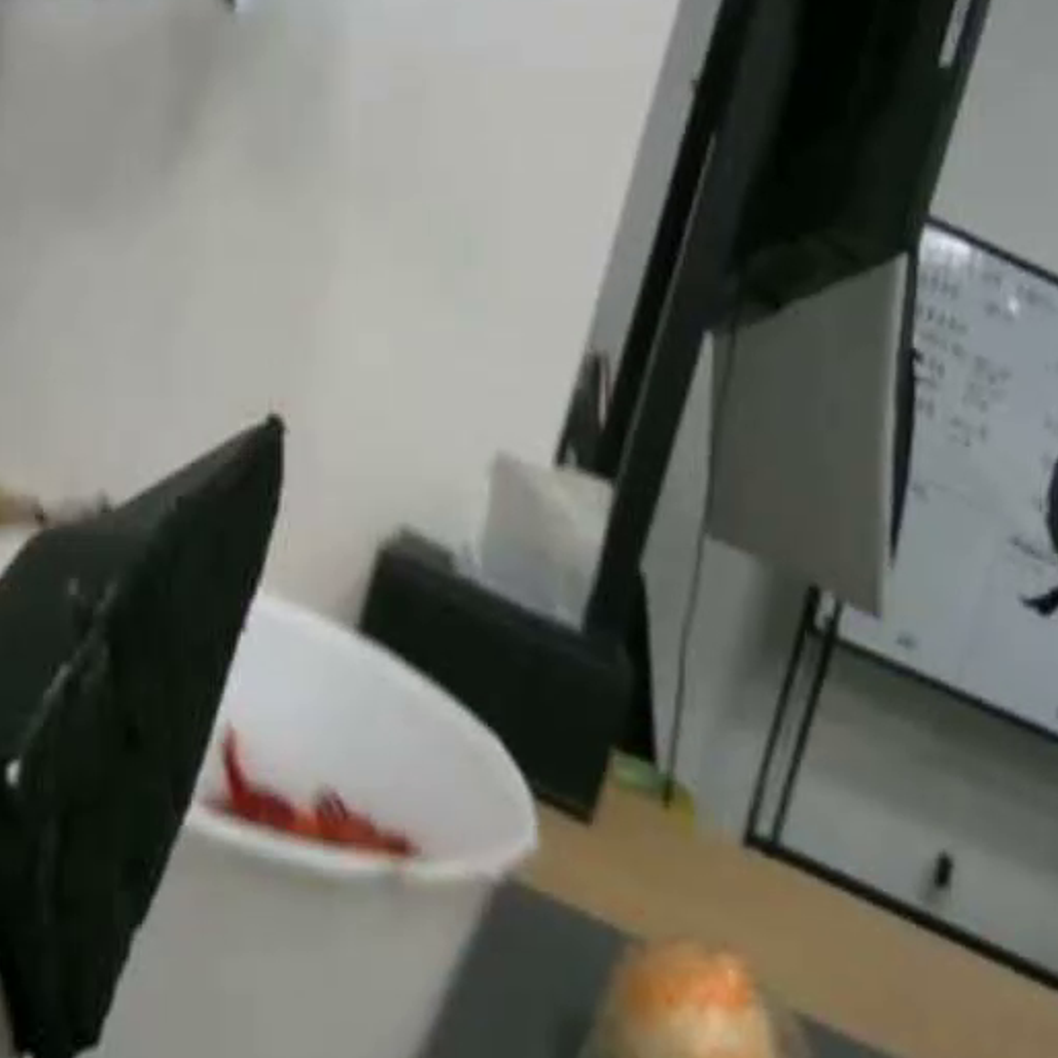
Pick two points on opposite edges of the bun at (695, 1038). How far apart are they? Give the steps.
True size ~ 10.1 cm
Endpoints: (587, 1038), (801, 1038)
Size in pixels = 801 - 587 = 214 px
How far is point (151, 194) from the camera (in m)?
0.840
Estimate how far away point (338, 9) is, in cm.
84.2
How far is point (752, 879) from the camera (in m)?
0.797
